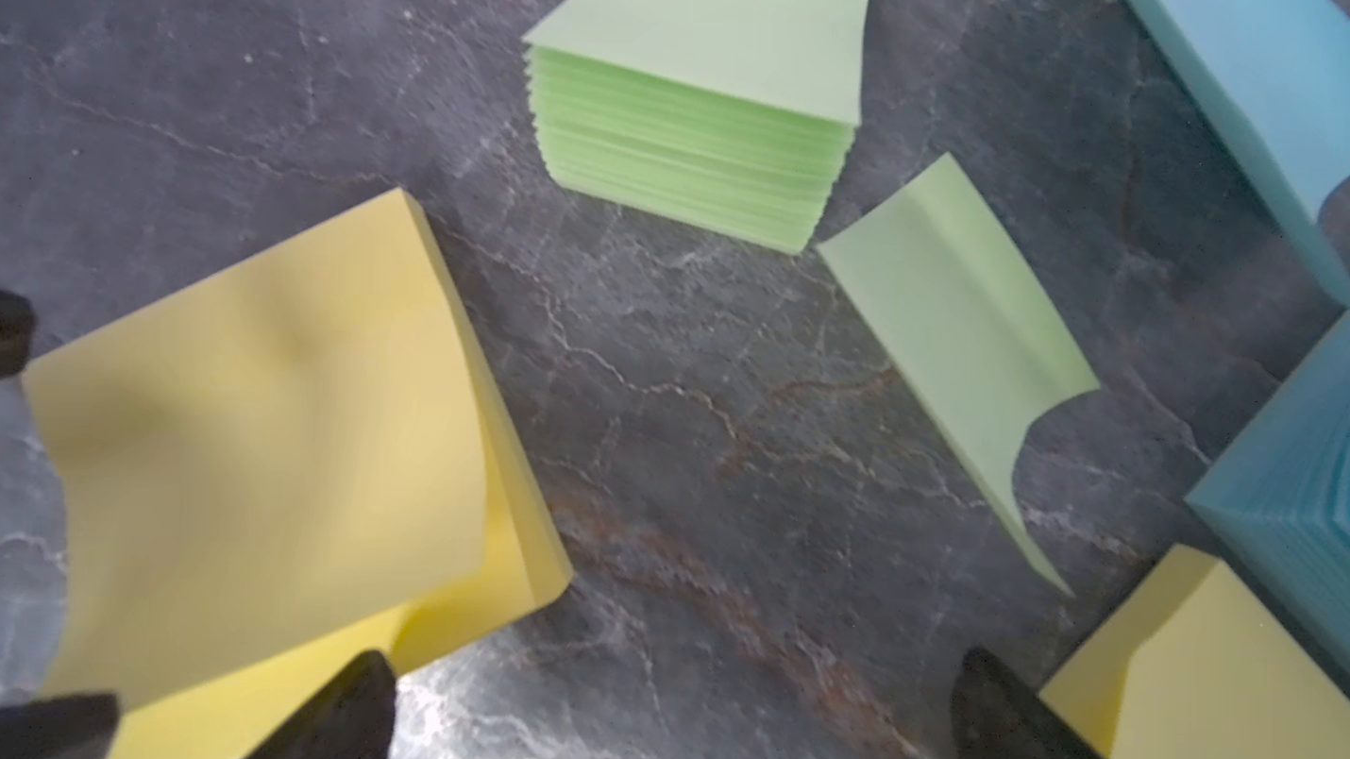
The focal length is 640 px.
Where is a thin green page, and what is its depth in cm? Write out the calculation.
Pixel: (936, 278)
Edges: (935, 422), (1069, 331)
Apparent size = sqrt((1069 - 935)^2 + (422 - 331)^2) = 162 px
Actual size ≈ 3.1 cm
Depth = focal length * actual size / apparent size = 640 * 3.1 / 162 = 12.2 cm
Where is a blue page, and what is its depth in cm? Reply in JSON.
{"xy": [1301, 97], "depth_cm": 12.5}
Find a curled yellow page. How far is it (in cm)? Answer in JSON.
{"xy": [1188, 691], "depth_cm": 11.0}
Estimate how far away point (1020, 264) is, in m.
0.129
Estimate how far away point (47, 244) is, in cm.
12.9
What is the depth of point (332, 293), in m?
0.126
